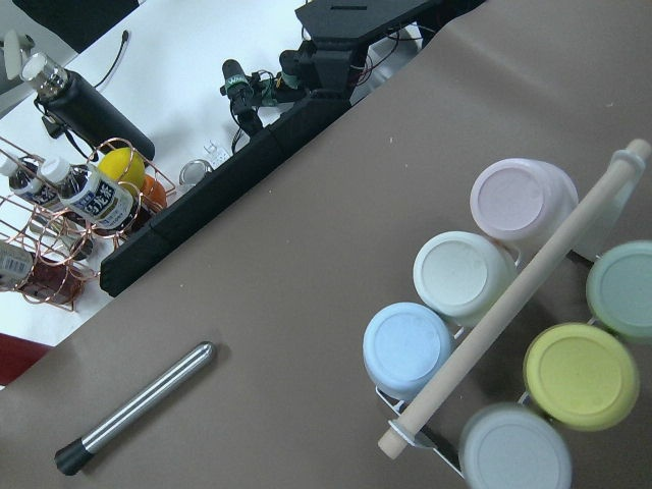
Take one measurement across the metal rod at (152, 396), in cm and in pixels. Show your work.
Real size: about 20.9 cm
Endpoints: (58, 468), (215, 349)
Size in pixels = sqrt((215 - 58)^2 + (468 - 349)^2) = 197 px
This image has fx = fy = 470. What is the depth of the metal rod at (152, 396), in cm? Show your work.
Distance from the camera = focal length * real size / size in pixels = 470 * 20.9 / 197 = 49.9 cm
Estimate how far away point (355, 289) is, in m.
0.509
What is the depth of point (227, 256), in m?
0.578
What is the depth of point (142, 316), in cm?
58.2
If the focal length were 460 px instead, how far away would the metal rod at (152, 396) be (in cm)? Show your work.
Distance from the camera = focal length * real size / size in pixels = 460 * 20.9 / 197 = 48.8 cm
